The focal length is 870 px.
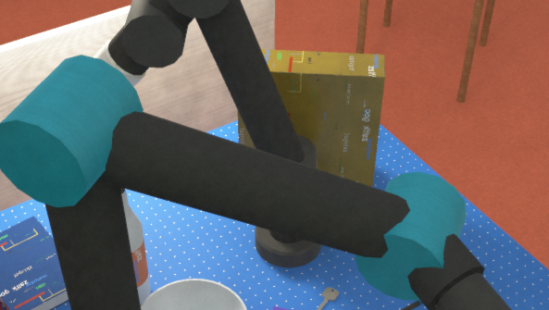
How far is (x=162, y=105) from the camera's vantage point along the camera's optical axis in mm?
1818

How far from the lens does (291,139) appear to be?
4.008 ft

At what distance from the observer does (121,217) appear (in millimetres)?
776

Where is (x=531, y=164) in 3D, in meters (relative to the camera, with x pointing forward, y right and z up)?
(2.851, 0.834, -0.030)

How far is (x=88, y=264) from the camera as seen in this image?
77.6 centimetres

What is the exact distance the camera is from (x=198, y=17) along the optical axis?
1063 mm

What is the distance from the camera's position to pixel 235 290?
4.301 feet

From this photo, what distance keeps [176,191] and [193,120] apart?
1164 mm

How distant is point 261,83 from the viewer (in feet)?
3.779

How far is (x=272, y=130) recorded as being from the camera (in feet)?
3.918

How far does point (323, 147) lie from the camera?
1.340 m

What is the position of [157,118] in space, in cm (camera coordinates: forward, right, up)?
(73.7, -9.9, 3.1)

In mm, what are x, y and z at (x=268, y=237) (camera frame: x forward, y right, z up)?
(1347, -9, -128)
